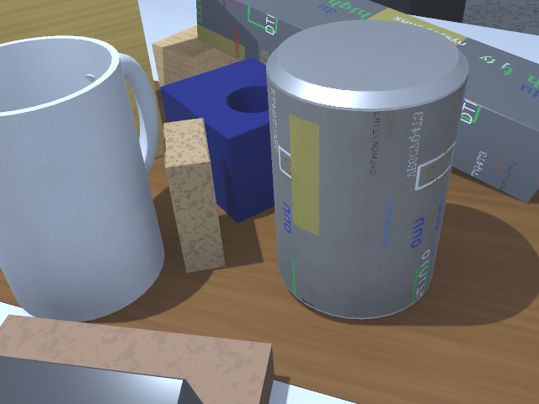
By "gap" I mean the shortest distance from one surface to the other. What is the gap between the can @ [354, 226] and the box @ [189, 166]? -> 3 cm
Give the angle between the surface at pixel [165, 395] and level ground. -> 17°
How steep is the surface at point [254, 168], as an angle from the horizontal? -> 90°
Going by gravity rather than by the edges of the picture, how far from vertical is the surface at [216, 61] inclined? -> 0°
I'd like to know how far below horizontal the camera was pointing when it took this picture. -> 37°
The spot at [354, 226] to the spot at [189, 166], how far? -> 8 cm
